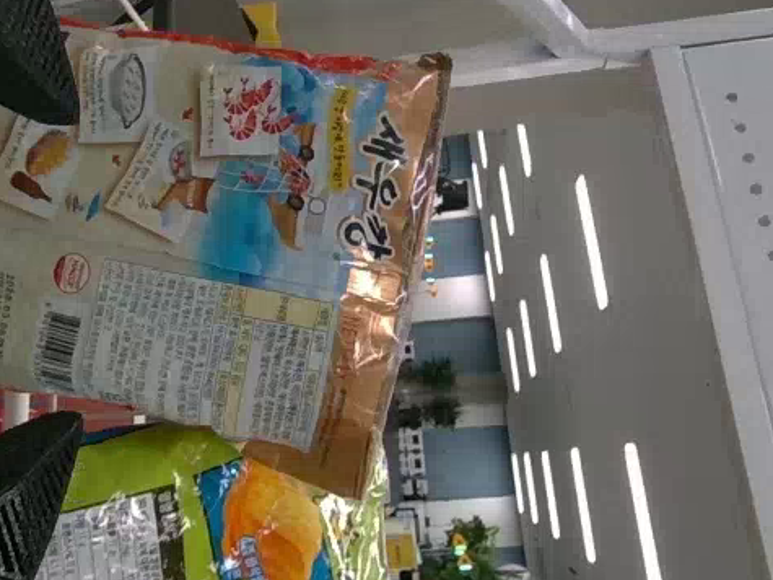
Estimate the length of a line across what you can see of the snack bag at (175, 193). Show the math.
True size ≈ 14.3 cm
Edges: (130, 405), (208, 40)
Size in pixels = √((208 - 130)² + (405 - 40)²) = 373 px
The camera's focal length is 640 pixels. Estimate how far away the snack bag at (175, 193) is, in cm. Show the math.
Distance = focal length · true size / size in pixels = 640 · 14.3 / 373 = 24.5 cm
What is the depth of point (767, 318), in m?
0.280
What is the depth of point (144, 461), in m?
0.232
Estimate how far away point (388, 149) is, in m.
0.240
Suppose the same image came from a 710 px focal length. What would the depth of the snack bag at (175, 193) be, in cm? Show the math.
Distance = focal length · true size / size in pixels = 710 · 14.3 / 373 = 27.2 cm
